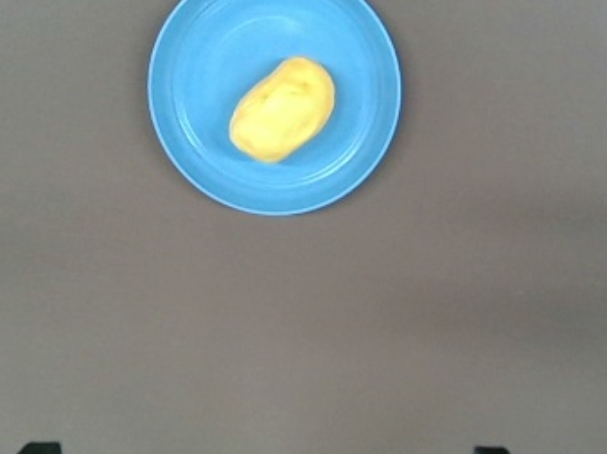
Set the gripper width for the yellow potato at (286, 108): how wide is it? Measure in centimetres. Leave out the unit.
5.8
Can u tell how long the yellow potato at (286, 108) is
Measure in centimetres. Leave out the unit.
8.8
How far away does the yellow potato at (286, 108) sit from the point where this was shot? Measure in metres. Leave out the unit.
0.521
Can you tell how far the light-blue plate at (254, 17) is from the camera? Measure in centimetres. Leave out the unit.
54.9
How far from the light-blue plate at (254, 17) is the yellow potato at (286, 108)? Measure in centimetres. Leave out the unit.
8.6
